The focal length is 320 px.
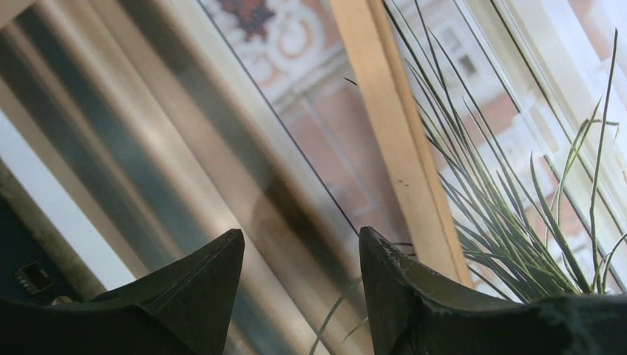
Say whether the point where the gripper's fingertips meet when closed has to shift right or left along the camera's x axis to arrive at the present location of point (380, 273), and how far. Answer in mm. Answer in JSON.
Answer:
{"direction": "right", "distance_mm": 28}

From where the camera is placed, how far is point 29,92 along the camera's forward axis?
0.161 meters

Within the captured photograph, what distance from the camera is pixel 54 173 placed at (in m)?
0.168

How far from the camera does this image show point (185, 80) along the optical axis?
0.157 m

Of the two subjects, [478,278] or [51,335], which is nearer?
[51,335]

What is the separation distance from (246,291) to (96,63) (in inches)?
5.51

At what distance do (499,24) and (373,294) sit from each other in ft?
0.443

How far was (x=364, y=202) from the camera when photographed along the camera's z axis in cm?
16.2

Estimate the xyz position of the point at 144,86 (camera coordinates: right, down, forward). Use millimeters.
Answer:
(-87, -47, 158)

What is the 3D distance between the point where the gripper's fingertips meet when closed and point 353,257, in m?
0.036

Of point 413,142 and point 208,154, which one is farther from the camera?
point 208,154

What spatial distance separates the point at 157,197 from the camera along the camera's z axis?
6.54 inches

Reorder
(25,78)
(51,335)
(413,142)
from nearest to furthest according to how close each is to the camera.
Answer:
1. (51,335)
2. (413,142)
3. (25,78)

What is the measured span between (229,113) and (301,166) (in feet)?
0.145

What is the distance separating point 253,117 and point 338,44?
54 mm

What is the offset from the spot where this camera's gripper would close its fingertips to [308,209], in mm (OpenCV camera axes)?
(3, -10, 16)

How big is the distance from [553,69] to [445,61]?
51 mm

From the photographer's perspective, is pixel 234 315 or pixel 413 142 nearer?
pixel 413 142

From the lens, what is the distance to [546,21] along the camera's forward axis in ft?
0.478

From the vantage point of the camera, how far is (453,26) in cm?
14.7

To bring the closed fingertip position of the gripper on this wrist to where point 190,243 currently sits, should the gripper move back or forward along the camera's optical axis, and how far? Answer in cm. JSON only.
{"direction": "forward", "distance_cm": 2.1}

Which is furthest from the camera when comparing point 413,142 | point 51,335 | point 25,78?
point 25,78

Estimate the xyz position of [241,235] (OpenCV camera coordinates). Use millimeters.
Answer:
(-33, 24, 138)

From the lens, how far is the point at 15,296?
152mm

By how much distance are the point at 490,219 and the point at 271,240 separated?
113mm

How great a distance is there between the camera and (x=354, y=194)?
162 millimetres

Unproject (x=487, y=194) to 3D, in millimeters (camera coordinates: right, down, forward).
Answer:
(85, 7, 159)
